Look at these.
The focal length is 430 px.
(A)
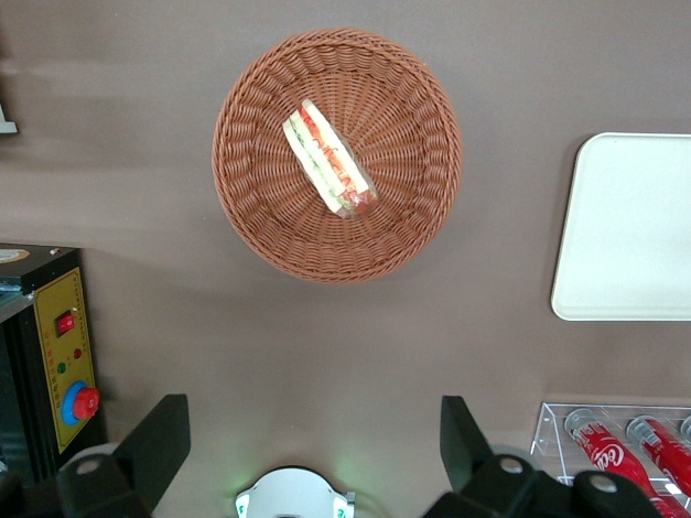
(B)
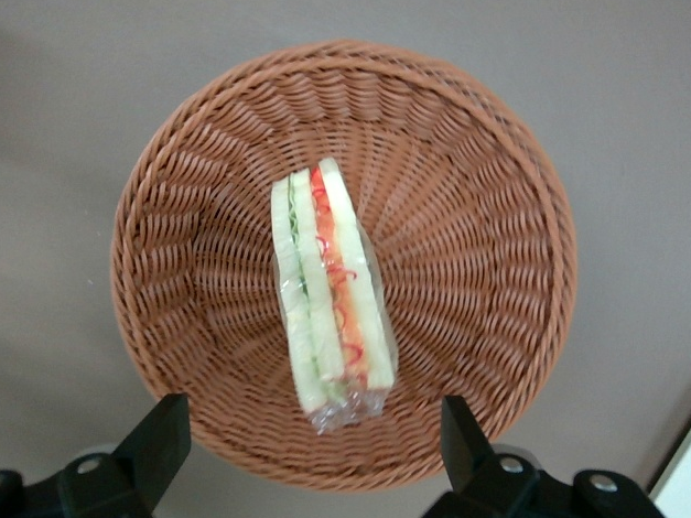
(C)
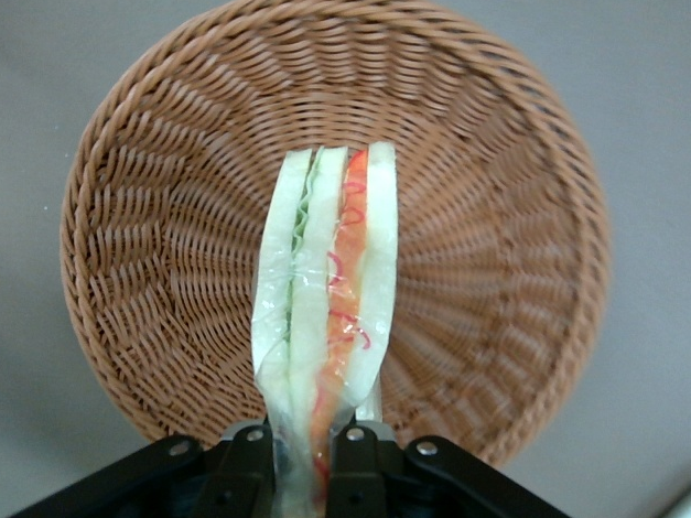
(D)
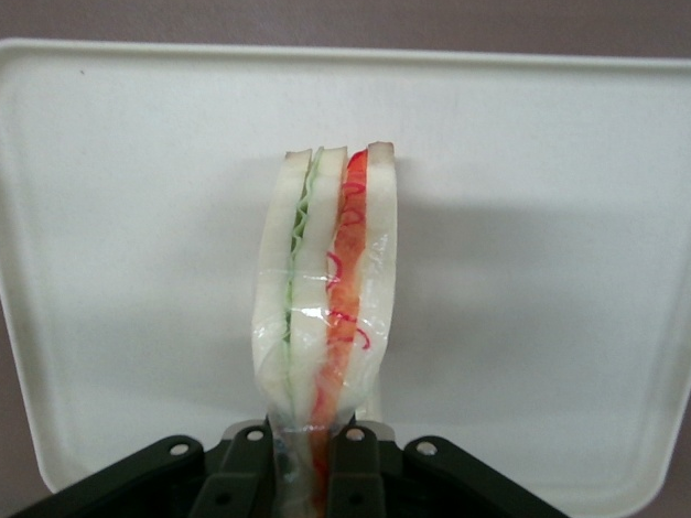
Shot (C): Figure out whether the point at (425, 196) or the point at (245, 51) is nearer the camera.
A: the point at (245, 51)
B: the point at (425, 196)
A: the point at (245, 51)
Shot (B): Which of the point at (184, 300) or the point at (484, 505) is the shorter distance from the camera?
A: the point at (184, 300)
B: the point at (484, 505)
B: the point at (484, 505)
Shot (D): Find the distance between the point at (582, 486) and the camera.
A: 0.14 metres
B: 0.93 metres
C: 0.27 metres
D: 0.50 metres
C: 0.27 metres
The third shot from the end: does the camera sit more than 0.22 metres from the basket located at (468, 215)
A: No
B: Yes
B: Yes
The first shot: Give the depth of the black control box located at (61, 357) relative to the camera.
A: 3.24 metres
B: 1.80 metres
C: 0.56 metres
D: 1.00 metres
C: 0.56 metres
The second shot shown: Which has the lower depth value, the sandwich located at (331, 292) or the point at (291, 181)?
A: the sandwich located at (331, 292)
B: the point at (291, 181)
A: the sandwich located at (331, 292)
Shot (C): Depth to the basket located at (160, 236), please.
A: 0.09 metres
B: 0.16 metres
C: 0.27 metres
C: 0.27 metres
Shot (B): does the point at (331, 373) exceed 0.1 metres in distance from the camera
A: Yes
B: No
A: Yes
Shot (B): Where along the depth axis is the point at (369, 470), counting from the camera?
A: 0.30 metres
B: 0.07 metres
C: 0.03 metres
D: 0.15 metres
A: 0.30 metres
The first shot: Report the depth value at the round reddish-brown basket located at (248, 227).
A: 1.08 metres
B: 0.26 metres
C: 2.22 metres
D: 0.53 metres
D: 0.53 metres
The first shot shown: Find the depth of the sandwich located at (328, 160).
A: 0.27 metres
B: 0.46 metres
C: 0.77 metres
B: 0.46 metres
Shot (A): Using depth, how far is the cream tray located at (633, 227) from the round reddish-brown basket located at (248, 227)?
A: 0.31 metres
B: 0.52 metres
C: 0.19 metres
B: 0.52 metres
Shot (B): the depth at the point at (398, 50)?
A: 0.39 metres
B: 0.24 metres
B: 0.24 metres
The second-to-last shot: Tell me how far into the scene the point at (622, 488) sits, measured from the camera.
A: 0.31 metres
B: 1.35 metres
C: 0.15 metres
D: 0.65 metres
A: 0.31 metres
